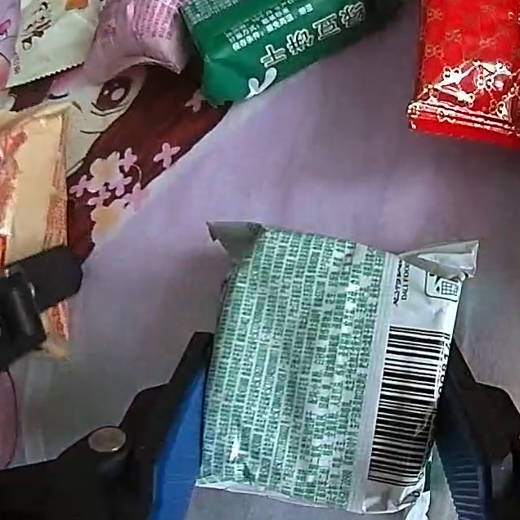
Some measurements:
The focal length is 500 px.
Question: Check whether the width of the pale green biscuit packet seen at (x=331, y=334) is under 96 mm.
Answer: Yes

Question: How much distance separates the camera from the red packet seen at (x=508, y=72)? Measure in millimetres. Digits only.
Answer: 120

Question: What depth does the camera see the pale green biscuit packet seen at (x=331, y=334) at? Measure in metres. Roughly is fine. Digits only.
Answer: 0.10

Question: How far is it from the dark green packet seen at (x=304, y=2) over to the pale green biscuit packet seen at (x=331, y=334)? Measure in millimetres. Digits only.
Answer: 105

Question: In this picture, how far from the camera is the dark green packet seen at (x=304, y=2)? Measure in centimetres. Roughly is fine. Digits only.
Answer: 15

